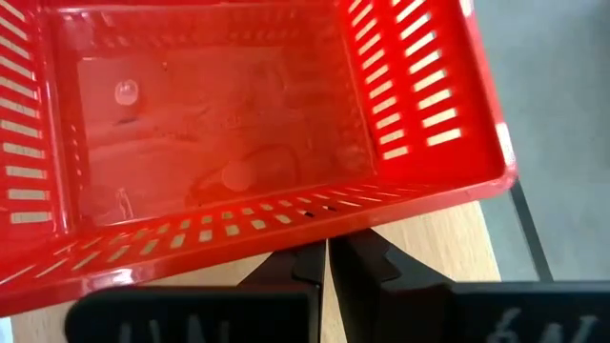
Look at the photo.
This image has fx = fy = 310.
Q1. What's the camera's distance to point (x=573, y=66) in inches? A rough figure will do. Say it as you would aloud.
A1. fifty-three inches

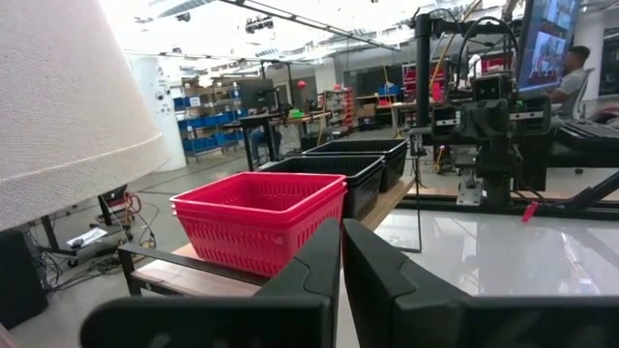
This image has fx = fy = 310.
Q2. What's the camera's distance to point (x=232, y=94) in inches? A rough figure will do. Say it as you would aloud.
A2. two hundred three inches

